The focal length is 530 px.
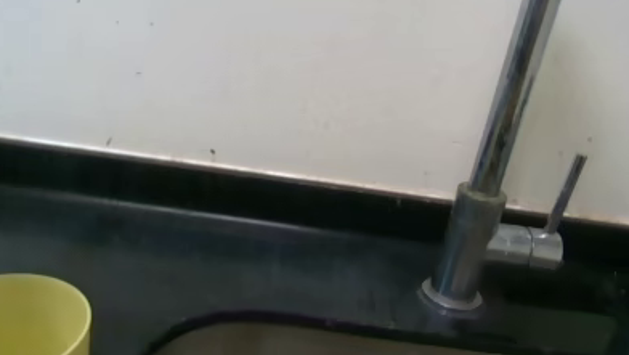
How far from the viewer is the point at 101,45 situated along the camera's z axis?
404 mm

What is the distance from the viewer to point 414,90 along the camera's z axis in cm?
40.4

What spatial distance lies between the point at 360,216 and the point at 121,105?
0.210 m

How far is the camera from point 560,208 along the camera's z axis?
0.345m

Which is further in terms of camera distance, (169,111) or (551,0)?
(169,111)

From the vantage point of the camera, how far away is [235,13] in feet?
1.286

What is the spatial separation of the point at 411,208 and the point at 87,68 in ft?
0.904

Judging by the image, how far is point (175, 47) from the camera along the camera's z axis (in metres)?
0.402

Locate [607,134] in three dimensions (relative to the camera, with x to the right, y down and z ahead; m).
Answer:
(0.224, -0.032, 0.410)

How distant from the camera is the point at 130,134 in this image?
0.427 meters

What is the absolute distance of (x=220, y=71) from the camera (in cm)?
40.6

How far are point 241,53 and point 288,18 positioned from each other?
1.70 inches

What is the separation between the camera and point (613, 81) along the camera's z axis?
397 mm

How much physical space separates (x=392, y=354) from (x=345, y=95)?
19.6cm

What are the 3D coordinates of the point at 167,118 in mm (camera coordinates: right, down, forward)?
(-117, -47, 421)

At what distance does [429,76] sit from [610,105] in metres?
0.138

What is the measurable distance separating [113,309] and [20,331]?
7.1 cm

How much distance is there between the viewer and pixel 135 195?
1.387 feet

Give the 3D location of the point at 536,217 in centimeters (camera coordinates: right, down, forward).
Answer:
(17.5, 3.2, 41.7)

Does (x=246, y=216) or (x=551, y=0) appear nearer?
(x=551, y=0)
